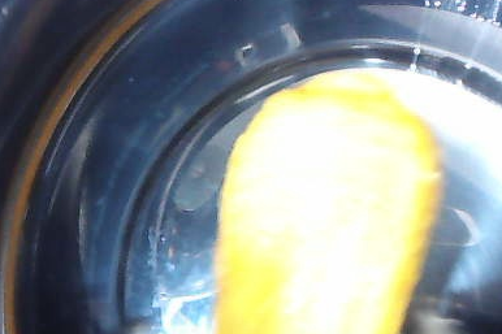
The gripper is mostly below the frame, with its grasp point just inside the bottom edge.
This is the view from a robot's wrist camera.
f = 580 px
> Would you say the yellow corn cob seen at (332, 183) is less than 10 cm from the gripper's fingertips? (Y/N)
Y
